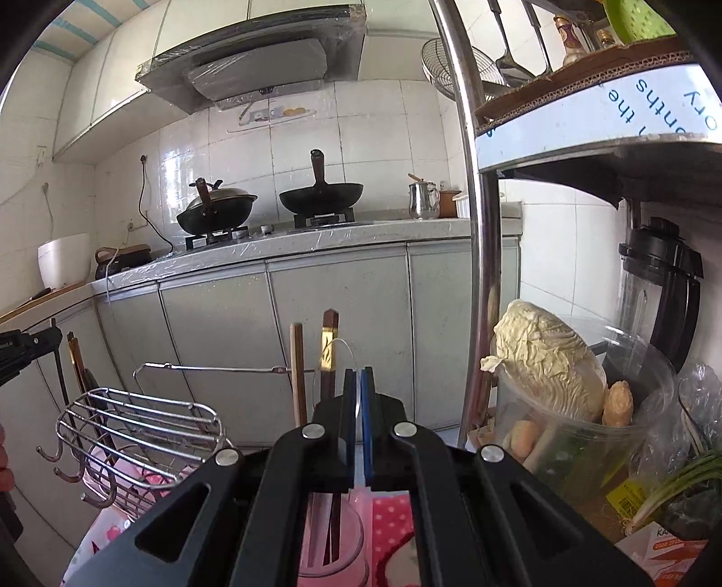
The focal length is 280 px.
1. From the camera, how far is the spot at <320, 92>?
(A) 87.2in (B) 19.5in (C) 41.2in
(C)
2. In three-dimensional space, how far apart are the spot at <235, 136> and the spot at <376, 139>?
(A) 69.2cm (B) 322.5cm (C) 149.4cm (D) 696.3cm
(A)
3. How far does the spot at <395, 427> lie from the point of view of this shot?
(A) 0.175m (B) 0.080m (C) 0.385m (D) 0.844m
(B)
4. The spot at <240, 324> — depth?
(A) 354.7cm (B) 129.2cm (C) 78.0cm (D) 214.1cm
(C)
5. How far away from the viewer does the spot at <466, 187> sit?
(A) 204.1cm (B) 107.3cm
(B)
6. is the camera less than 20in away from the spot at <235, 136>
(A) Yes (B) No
(B)
